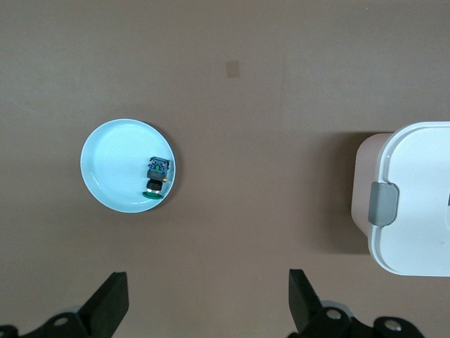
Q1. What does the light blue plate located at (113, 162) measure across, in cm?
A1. approximately 18.6 centimetres

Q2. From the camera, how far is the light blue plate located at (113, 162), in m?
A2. approximately 0.543 metres

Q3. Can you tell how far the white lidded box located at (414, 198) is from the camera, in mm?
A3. approximately 388 millimetres

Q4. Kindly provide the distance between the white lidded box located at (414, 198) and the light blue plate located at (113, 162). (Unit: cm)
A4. approximately 52.3 centimetres

